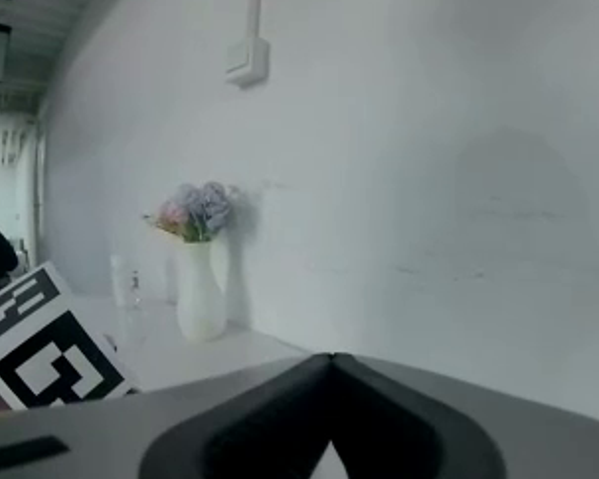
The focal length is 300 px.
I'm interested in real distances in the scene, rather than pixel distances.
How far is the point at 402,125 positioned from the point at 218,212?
1.245 ft

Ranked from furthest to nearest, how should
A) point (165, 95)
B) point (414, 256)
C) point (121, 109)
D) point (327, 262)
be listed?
point (121, 109) > point (165, 95) > point (327, 262) > point (414, 256)

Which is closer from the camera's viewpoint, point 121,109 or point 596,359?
point 596,359

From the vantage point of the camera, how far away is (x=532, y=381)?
330 mm

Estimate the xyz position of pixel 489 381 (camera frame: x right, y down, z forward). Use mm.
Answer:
(273, 216, 371)

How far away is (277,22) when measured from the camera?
551 millimetres

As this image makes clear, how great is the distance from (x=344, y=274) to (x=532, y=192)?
1.054ft

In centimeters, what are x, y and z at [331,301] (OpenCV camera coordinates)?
(5.6, 11.4, 54.1)

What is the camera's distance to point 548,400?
1.034ft

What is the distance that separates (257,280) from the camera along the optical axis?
65.9 centimetres

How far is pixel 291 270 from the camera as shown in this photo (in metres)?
0.595

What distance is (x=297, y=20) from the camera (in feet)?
1.699

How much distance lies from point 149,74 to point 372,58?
0.876m

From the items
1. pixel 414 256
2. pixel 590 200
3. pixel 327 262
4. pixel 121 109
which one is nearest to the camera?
pixel 590 200

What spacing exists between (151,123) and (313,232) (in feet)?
2.435

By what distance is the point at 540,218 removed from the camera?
31.2cm

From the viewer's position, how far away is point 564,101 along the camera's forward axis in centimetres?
26.8

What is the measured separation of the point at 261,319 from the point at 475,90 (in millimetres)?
597

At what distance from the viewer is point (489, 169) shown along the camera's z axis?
34.7 cm

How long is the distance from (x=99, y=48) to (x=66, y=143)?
76.8cm

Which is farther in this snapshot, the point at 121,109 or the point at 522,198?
the point at 121,109

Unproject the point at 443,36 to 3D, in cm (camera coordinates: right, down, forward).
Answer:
(20.7, -30.0, 35.3)

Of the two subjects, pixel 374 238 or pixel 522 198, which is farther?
pixel 374 238
